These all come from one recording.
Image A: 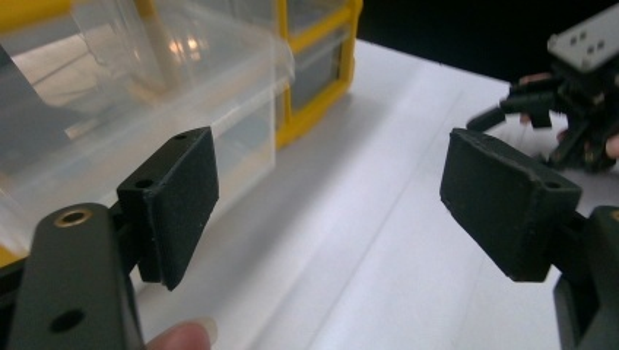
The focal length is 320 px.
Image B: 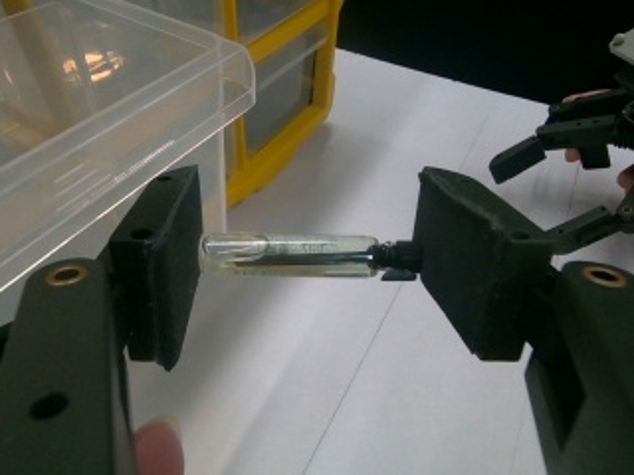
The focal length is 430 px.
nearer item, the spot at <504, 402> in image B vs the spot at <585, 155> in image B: spot at <504, 402> in image B
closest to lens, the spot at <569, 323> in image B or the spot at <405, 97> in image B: spot at <569, 323> in image B
